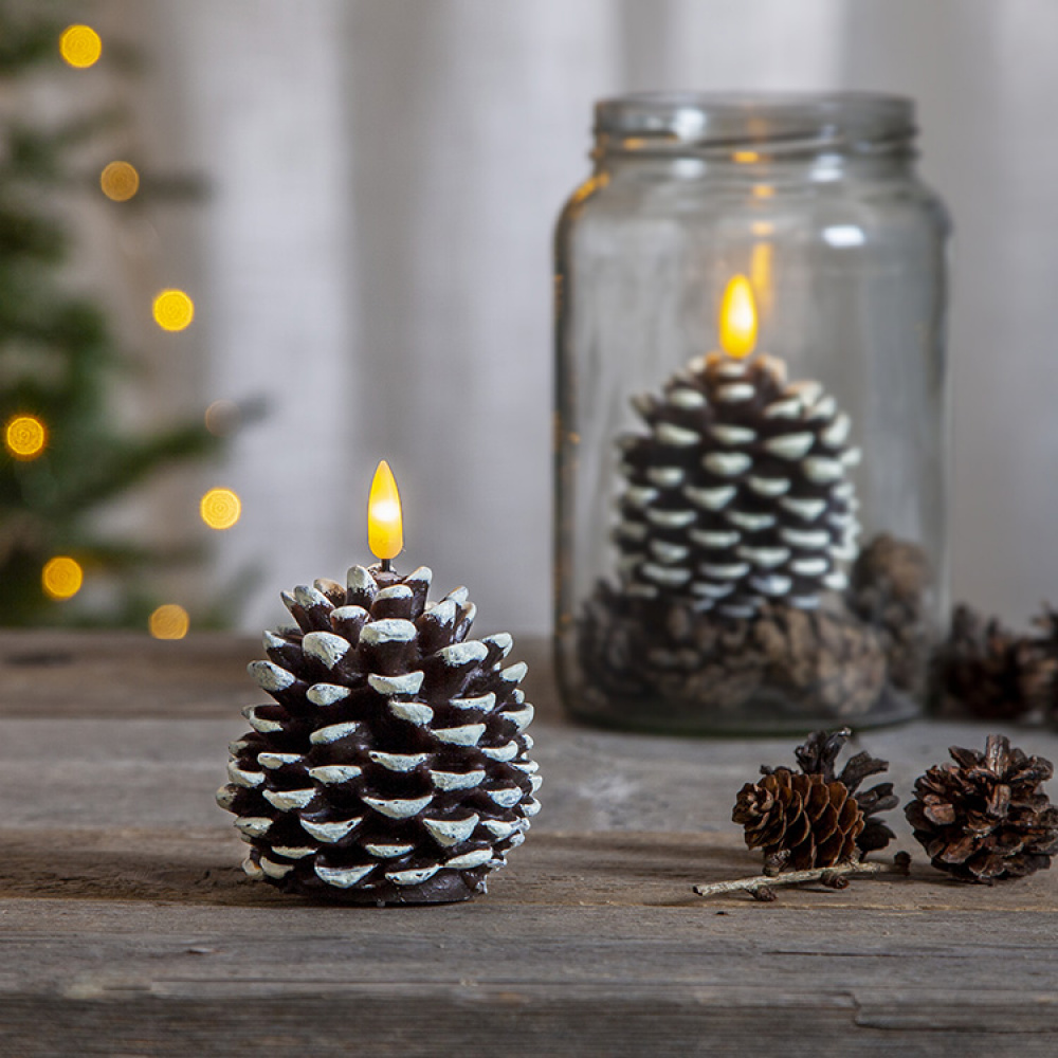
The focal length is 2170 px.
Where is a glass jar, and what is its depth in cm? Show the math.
Location: (735, 438)
Edges: (741, 729), (756, 99)
Span in pixels = sqrt((756 - 741)**2 + (729 - 99)**2) = 630 px
Real span ~ 19.5 cm
Distance from the camera = focal length * real span / span in pixels = 2170 * 19.5 / 630 = 67.2 cm
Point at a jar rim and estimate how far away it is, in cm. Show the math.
Location: (756, 117)
Edges: (595, 114), (912, 117)
Span in pixels = sqrt((912 - 595)**2 + (117 - 114)**2) = 317 px
Real span ~ 9.7 cm
Distance from the camera = focal length * real span / span in pixels = 2170 * 9.7 / 317 = 66.4 cm
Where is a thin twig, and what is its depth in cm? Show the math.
Location: (804, 876)
Edges: (694, 891), (910, 861)
Span in pixels = sqrt((910 - 694)**2 + (891 - 861)**2) = 218 px
Real span ~ 4.9 cm
Distance from the camera = focal length * real span / span in pixels = 2170 * 4.9 / 218 = 48.8 cm
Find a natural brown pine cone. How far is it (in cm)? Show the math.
Location: (816, 808)
Edges: (746, 827), (892, 787)
Span in pixels = sqrt((892 - 746)**2 + (827 - 787)**2) = 151 px
Real span ~ 3.5 cm
Distance from the camera = focal length * real span / span in pixels = 2170 * 3.5 / 151 = 50.3 cm
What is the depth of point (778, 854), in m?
0.497
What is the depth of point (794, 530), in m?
0.647
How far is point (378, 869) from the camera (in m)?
0.471
